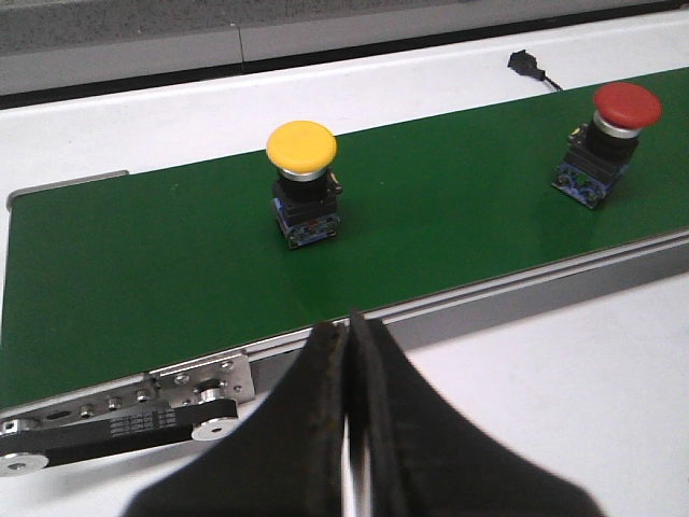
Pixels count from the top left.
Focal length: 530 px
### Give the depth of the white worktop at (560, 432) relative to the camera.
around 338 mm

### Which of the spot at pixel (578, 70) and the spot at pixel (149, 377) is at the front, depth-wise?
the spot at pixel (149, 377)

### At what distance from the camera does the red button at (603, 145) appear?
around 325 mm

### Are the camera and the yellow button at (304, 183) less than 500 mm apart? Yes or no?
yes

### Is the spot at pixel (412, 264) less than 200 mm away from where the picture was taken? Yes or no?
no

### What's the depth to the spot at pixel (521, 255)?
around 334 mm

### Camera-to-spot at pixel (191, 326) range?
around 299 mm

